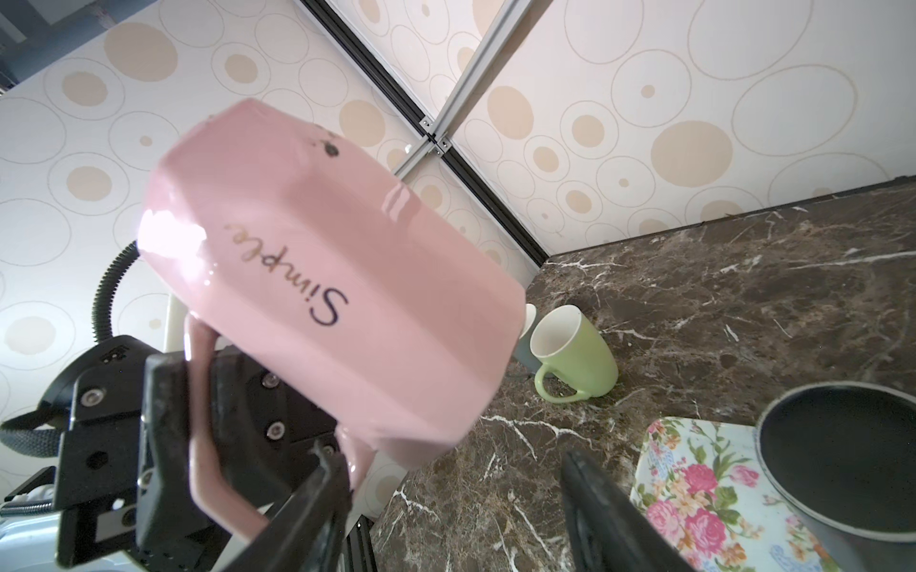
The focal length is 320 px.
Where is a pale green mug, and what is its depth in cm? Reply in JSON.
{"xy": [570, 348], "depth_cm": 39.2}
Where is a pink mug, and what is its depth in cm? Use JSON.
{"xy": [310, 260], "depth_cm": 8.3}
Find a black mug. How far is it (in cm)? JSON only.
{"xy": [835, 439], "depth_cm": 17.5}
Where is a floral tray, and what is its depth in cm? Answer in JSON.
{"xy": [701, 493], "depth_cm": 28.1}
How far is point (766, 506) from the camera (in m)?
0.246
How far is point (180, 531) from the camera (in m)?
0.116
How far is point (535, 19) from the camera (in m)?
0.474
